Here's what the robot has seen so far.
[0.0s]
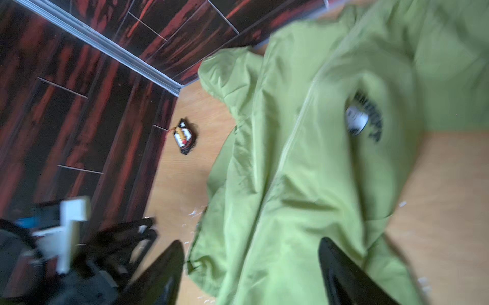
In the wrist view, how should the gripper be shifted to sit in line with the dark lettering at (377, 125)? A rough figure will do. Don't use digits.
fifteen centimetres to the right, then three centimetres up

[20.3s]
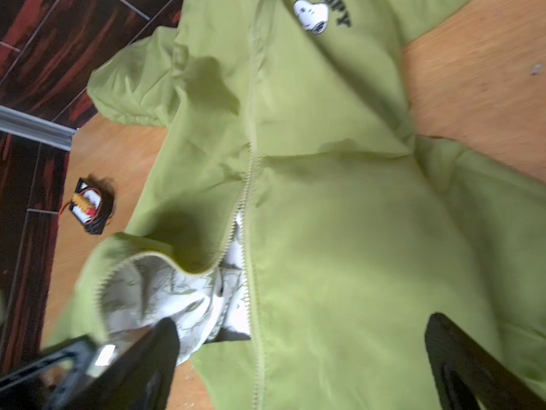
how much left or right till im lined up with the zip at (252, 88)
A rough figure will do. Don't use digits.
five centimetres to the left

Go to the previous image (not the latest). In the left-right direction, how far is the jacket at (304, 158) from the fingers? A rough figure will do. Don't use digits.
eight centimetres to the right

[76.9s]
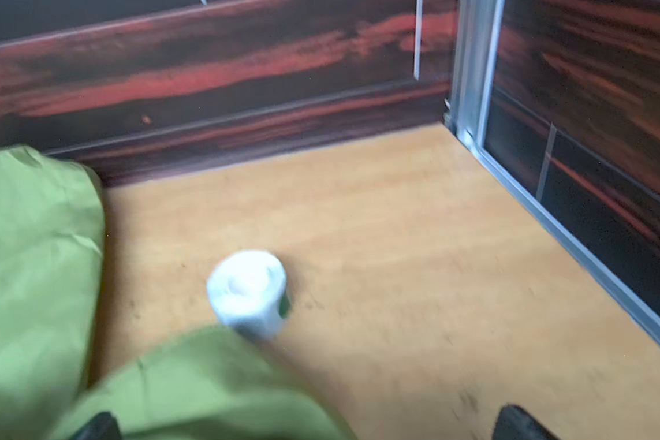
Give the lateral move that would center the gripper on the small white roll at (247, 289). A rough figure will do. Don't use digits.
three centimetres to the left

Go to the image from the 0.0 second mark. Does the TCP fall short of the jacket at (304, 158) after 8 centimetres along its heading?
yes

